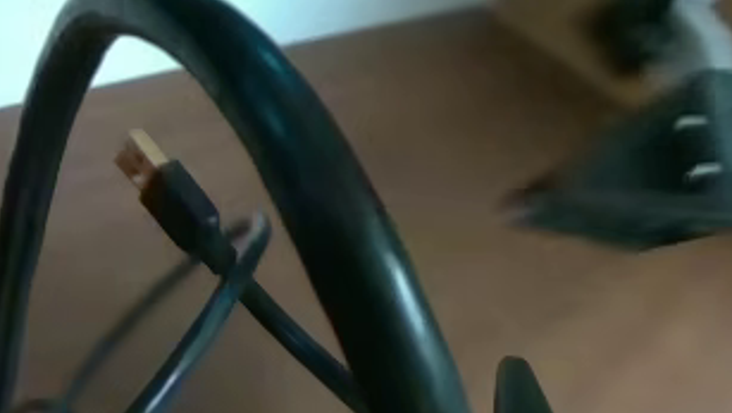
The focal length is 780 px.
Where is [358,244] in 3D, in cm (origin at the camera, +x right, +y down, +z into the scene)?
(0.0, 0.3, 6.4)

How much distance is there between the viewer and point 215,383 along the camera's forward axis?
0.530 metres

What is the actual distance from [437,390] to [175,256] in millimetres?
552

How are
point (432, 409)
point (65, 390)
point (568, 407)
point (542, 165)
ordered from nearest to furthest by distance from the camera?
point (432, 409) → point (65, 390) → point (568, 407) → point (542, 165)

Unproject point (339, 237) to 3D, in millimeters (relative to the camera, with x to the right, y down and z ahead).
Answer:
(-2, 2, 64)

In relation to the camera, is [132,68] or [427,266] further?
[132,68]

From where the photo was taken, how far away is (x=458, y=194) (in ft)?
2.479

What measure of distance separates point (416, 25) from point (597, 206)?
0.723 metres

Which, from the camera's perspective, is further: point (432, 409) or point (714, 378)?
point (714, 378)

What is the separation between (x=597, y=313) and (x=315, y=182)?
0.662m

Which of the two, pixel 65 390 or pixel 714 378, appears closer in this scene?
pixel 65 390

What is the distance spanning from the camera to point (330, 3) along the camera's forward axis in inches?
33.89

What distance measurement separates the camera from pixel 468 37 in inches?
40.50

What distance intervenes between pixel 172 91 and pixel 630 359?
1.557 ft

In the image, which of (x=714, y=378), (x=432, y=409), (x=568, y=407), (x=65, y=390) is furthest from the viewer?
(x=714, y=378)

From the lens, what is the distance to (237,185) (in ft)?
2.206

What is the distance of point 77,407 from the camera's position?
49.3cm

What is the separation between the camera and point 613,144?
0.314 metres

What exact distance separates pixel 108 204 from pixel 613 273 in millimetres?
449

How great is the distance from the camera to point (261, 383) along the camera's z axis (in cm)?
53.9

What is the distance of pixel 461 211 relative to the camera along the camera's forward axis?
737 millimetres

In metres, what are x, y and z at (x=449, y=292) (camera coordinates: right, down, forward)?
(0.072, 0.071, 0.653)

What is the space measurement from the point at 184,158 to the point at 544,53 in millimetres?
585
